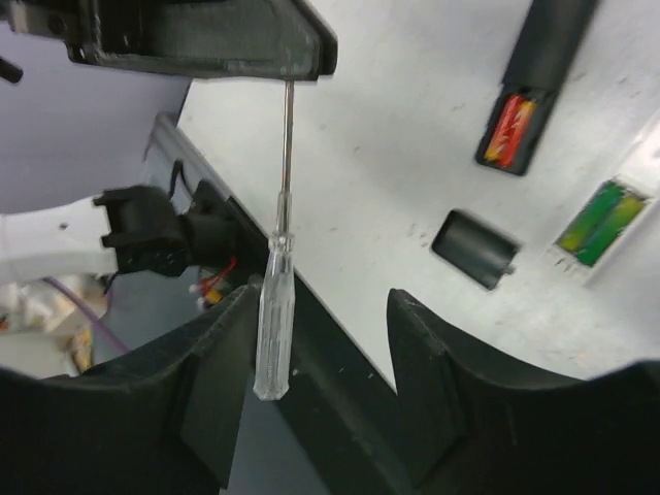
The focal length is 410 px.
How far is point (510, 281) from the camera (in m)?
0.28
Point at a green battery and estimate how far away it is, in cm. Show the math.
Position in the image: (631, 205)
Edges: (582, 263), (637, 198)
Size in pixels = sqrt((637 - 582)^2 + (263 - 198)^2) = 85 px
Physical size ≈ 4.4 cm
Depth = focal length * physical size / size in pixels = 410 * 4.4 / 85 = 21.2 cm
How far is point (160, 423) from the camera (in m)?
0.07
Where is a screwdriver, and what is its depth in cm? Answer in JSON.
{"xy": [278, 289], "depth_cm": 15.4}
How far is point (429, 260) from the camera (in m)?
0.33
